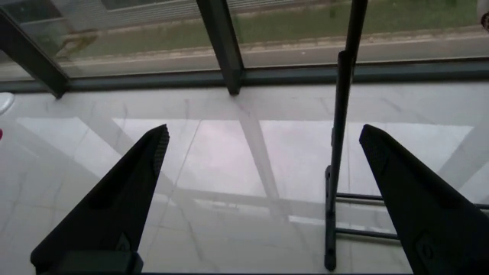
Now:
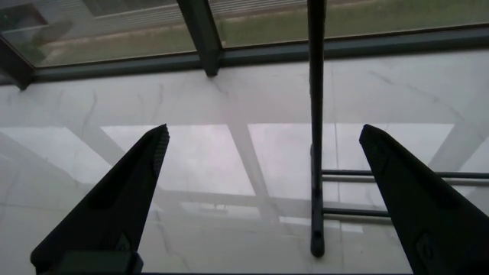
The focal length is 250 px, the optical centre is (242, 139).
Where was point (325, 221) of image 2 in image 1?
[338, 240]
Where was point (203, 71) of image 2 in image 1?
[226, 89]
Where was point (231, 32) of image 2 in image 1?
[253, 54]
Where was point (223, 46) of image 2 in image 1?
[245, 66]
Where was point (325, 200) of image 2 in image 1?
[337, 220]
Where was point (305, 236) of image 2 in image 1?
[320, 251]
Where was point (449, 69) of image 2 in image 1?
[456, 99]
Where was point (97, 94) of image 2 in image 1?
[127, 106]
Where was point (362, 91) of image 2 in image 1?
[374, 117]
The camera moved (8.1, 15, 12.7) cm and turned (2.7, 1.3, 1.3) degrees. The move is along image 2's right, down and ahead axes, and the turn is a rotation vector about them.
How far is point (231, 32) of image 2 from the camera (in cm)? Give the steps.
Match in image 1: (253, 54)
Lens distortion: small
With the camera's turn undone = (253, 54) rotated by (-2.7, -1.3, -1.3) degrees = (245, 67)
Parallax in y = 67 - 32 = 35 px
Pixels from centre = 67 - 139 = -72 px
Depth = (focal length * move down - pixels from centre * move ahead) / parallax = (250 * 15 - (-72) * 12.7) / 35 = (3750 - (-914.4)) / 35 = 4664.4 / 35 = 133.3 cm
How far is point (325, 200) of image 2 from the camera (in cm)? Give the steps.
Match in image 1: (337, 220)
Lens distortion: small
With the camera's turn undone = (337, 220) rotated by (-2.7, -1.3, -1.3) degrees = (334, 230)
Parallax in y = 230 - 200 = 30 px
Pixels from centre = 230 - 139 = 91 px
Depth = (focal length * move down - pixels from centre * move ahead) / parallax = (250 * 15 - 91 * 12.7) / 30 = (3750 - 1155.7) / 30 = 2594.3 / 30 = 86.5 cm
